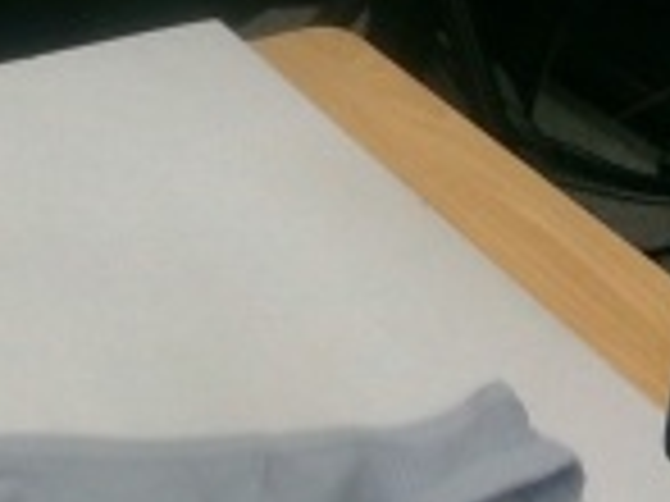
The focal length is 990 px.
Input: Distance from camera to pixel (x=257, y=458): does it exceed 23 cm?
Output: yes
Input: Depth to pixel (x=116, y=239), please. Answer in cm.
Output: 43.7
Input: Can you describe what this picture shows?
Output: A grey-blue piece of fabric lies on a flat white surface, with a light wooden edge beside it and a dark, cluttered background.
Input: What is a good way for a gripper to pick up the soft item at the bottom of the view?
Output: Gently pinch a raised fold.
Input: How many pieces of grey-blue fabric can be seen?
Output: There is one piece of grey-blue fabric in view.
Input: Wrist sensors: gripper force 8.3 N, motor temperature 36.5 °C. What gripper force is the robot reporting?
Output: The gripper force is 8.3 N.
Input: Find the distance between the wooden strip seen at (x=489, y=203) and the camera. Answer in cm.
Output: 54.5
Input: What's the depth of pixel (x=70, y=171) in this frame (cm)?
Output: 46.8
